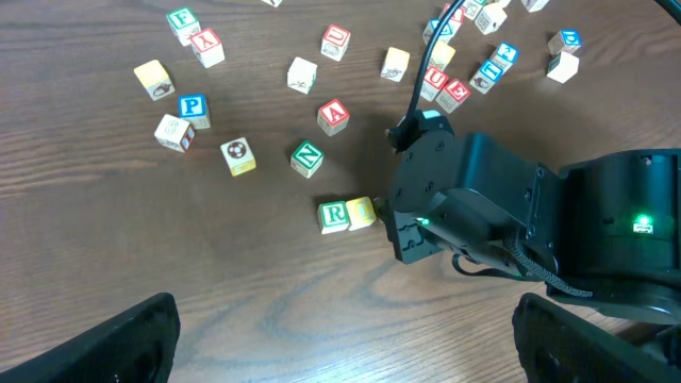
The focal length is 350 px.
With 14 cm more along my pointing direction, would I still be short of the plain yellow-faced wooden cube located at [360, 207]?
Yes.
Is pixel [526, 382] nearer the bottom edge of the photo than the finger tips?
Yes.
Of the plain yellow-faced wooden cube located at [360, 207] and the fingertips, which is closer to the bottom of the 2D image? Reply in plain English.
The fingertips are closer to the bottom edge than the plain yellow-faced wooden cube located at [360, 207].
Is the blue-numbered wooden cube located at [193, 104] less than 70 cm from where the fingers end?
Yes.
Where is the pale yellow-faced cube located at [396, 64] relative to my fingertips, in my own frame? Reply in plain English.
Roughly 7.3 cm to the right, 2.1 cm up and 43.1 cm forward.
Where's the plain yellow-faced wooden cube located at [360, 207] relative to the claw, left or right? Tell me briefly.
I'm going with right.
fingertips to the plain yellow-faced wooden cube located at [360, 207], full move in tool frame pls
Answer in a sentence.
You'd move 2.0 cm to the right, 12.2 cm down and 28.3 cm forward.
